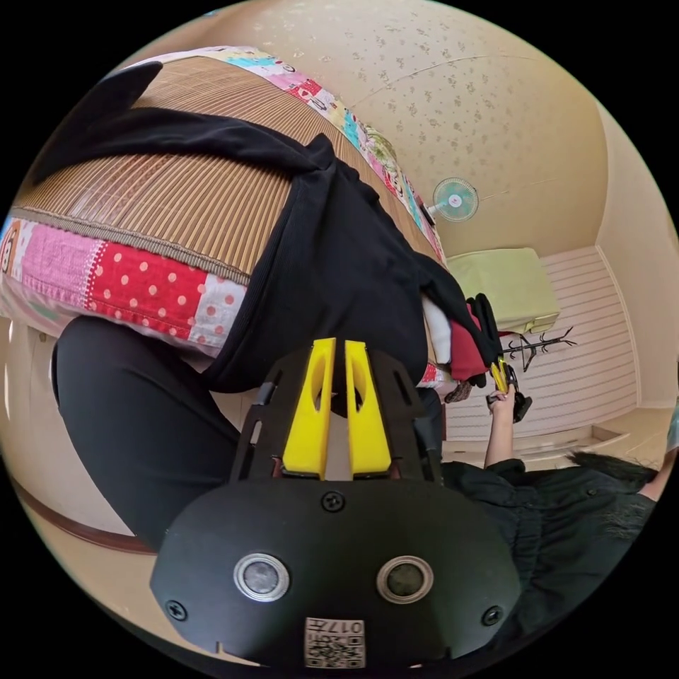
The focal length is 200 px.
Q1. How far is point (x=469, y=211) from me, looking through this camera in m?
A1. 1.254

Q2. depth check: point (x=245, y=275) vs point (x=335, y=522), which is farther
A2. point (x=245, y=275)

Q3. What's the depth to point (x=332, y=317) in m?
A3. 0.288

